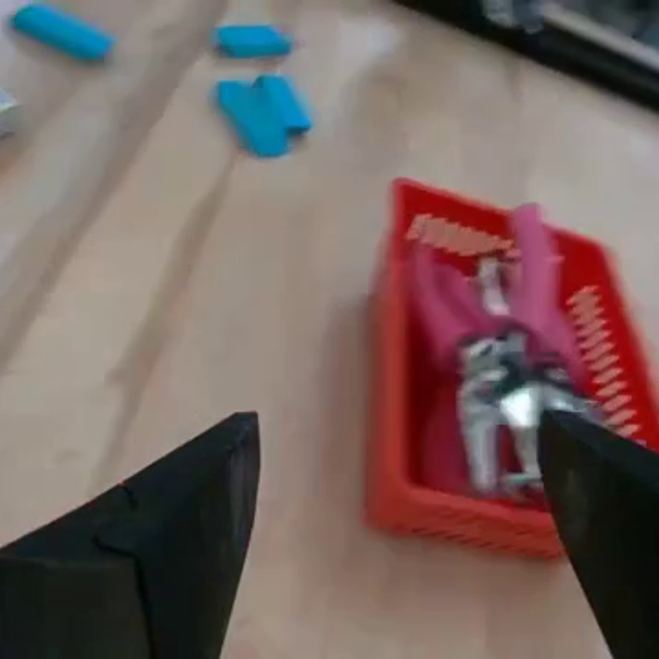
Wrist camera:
Suppose the pliers at (498, 332) and the small blue rectangular block at (279, 90) traded spots. Would the pliers at (498, 332) then be nearer the camera than the small blue rectangular block at (279, 90)?
Options: no | yes
no
To pan the camera from the pliers at (498, 332) toward the small blue rectangular block at (279, 90), which way should it turn, right or left?
Options: right | left
left
If the robot kept only the right half of the image, would the part of the red basket at (458, 226) still be visible?
Options: yes | no
yes
After a quarter turn to the left, which edge would the pliers at (498, 332) be closer to, the top or bottom?
Options: top | bottom
top
Would a camera move just long enough to touch the pliers at (498, 332) be too short to touch the small blue rectangular block at (279, 90)?
Options: no | yes
yes
